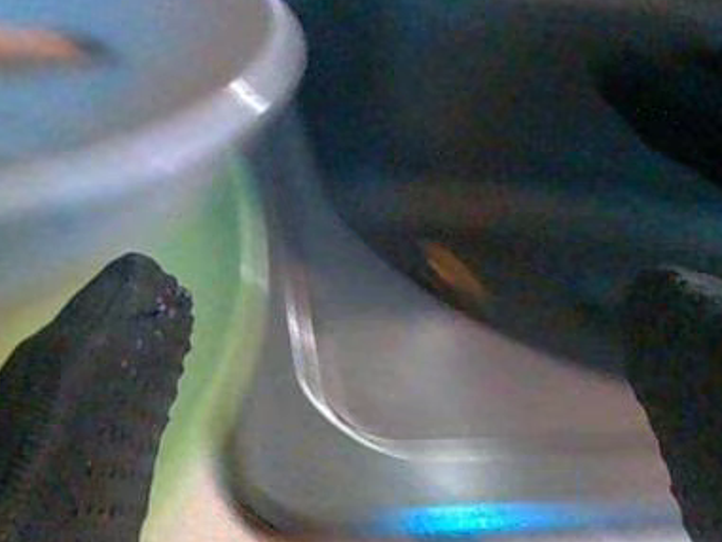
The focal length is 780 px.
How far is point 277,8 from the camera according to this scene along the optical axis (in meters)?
0.159

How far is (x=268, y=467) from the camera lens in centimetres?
15.2

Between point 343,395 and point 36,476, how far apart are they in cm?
11.3

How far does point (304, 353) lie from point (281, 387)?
0.041 feet

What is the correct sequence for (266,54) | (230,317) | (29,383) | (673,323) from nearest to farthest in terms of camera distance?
1. (29,383)
2. (673,323)
3. (266,54)
4. (230,317)

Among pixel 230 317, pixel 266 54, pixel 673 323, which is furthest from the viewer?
pixel 230 317

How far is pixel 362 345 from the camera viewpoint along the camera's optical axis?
185 millimetres

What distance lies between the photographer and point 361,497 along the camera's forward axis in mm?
152

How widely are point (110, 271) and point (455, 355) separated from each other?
0.372 ft

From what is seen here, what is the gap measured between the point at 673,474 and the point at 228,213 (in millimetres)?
130

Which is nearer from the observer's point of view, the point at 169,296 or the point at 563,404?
the point at 169,296

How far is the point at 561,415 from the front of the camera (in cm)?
18.0

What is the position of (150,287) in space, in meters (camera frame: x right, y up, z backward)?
(-0.026, -0.002, -0.092)

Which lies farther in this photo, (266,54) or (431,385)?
(431,385)

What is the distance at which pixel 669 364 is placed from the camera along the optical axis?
0.092m

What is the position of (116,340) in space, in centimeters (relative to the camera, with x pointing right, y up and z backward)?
(-2.5, -0.7, -7.9)

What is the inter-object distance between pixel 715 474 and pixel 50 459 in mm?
66

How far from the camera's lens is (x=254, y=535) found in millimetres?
142

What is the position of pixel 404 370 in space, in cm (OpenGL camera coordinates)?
(1.0, -2.3, -18.2)

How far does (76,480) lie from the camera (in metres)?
0.067

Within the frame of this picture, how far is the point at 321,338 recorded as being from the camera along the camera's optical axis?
183 millimetres
